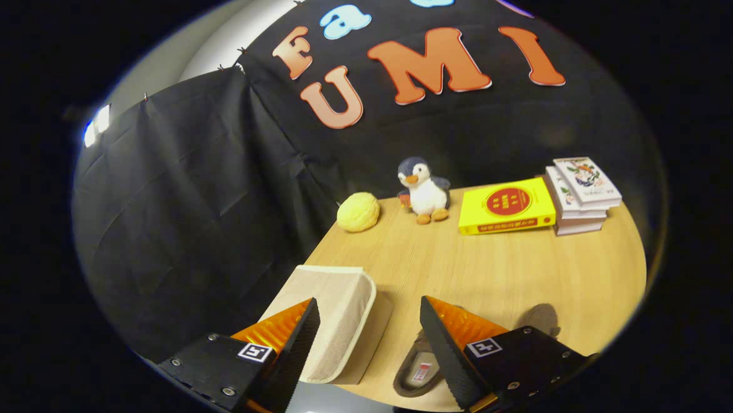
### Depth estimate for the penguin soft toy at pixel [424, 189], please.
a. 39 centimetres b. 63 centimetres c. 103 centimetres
b

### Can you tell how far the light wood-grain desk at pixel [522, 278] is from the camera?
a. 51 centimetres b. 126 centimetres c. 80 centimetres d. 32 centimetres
d

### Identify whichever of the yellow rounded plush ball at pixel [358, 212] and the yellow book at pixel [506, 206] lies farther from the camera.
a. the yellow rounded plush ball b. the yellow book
a

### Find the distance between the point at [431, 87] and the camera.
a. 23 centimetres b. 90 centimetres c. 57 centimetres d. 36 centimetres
c

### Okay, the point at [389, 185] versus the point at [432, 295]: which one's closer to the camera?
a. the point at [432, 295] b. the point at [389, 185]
a

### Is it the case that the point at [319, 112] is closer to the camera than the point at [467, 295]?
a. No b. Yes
a

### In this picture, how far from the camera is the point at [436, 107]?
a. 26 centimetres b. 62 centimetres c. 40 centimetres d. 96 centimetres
b

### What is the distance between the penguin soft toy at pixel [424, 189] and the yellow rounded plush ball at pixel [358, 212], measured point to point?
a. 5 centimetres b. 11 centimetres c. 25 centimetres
c

